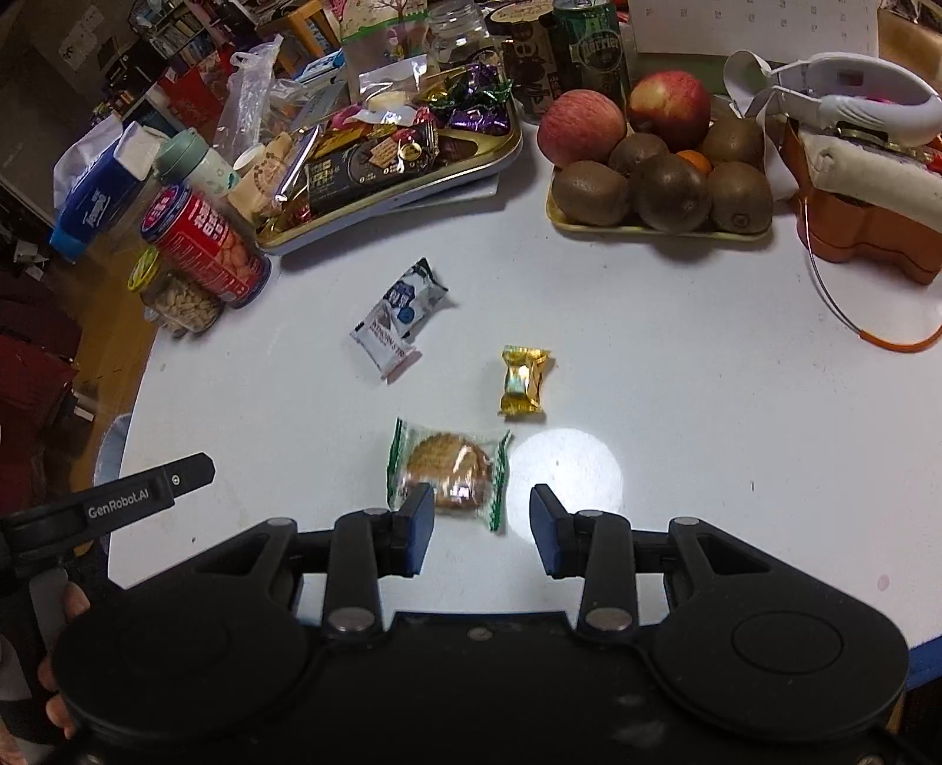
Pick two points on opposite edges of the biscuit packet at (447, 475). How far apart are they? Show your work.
True size: about 8.2 cm
Edges: (387, 468), (506, 482)
Apparent size = sqrt((506 - 387)^2 + (482 - 468)^2) = 120 px
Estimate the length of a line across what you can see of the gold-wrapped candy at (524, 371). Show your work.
True size: about 4.7 cm
Edges: (523, 414), (526, 347)
Apparent size = sqrt((526 - 523)^2 + (414 - 347)^2) = 67 px
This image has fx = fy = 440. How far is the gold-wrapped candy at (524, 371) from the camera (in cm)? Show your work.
Distance from the camera = focal length * true size / apparent size = 440 * 4.7 / 67 = 30.9 cm
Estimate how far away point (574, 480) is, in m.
0.268
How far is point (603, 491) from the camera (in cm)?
26.0
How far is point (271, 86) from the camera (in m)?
0.493
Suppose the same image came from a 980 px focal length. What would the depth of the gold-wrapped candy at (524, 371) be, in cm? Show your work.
Distance from the camera = focal length * true size / apparent size = 980 * 4.7 / 67 = 68.7 cm
